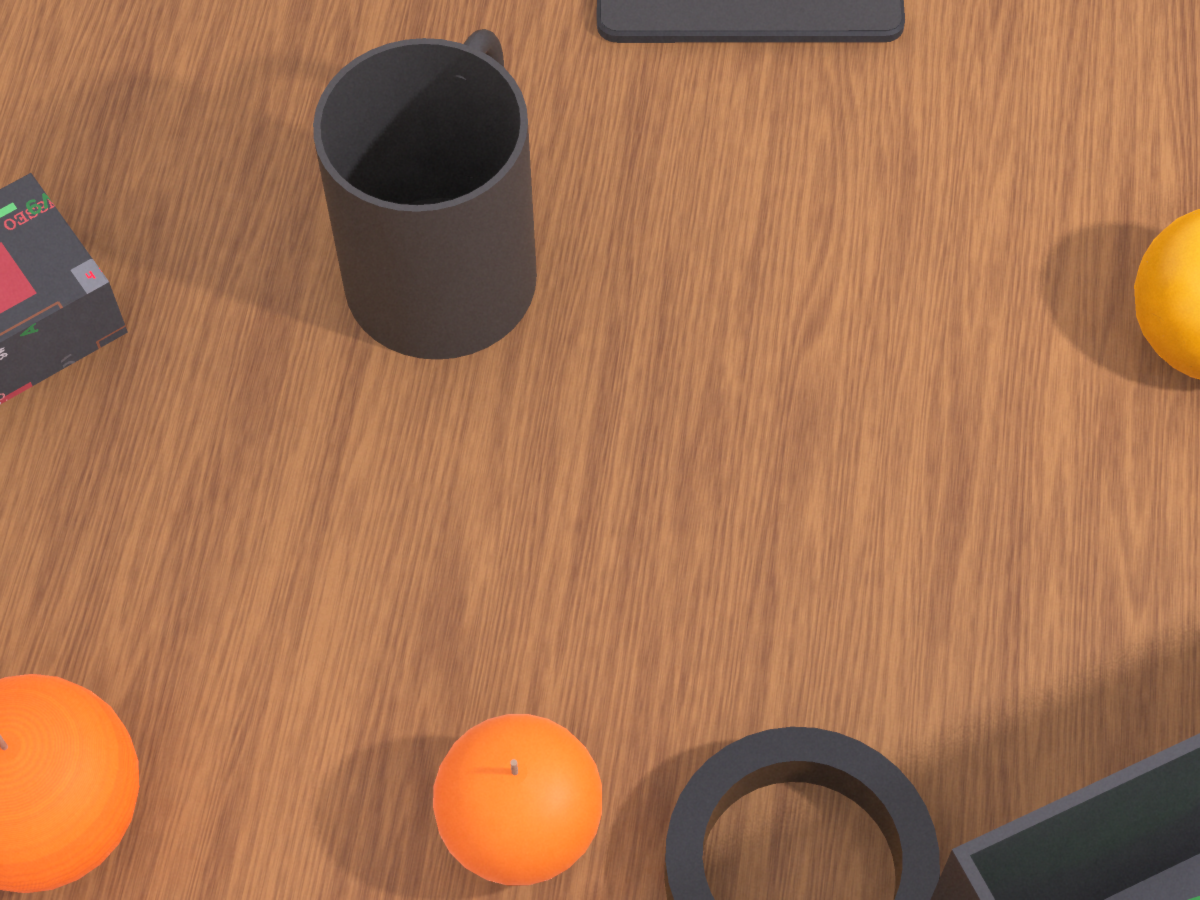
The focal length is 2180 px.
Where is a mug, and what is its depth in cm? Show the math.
Location: (424, 154)
Opposite edges: (403, 40), (466, 354)
Apparent span = √((466 - 403)² + (354 - 40)²) = 320 px
True span ≈ 14.1 cm
Distance = focal length · true span / apparent span = 2180 · 14.1 / 320 = 96.1 cm
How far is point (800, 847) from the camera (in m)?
0.855
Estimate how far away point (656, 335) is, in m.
0.968
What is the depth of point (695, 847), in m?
0.830
